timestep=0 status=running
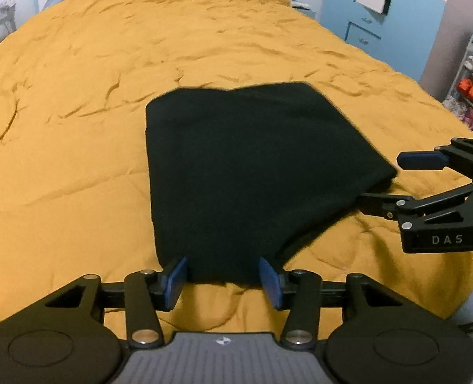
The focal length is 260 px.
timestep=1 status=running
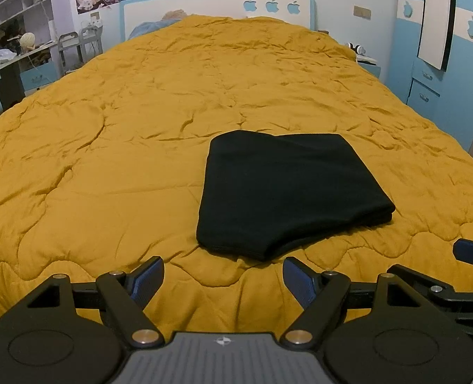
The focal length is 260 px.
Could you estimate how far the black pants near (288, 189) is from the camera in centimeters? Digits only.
32.0
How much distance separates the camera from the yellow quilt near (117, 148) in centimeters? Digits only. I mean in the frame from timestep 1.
47.0
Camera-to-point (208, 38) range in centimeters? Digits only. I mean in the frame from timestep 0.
56.6
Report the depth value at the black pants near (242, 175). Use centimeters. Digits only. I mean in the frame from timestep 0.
21.7
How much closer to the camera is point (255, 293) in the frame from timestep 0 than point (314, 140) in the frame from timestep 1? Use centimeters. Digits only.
25.6
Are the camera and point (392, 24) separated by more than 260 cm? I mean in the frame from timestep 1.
No.
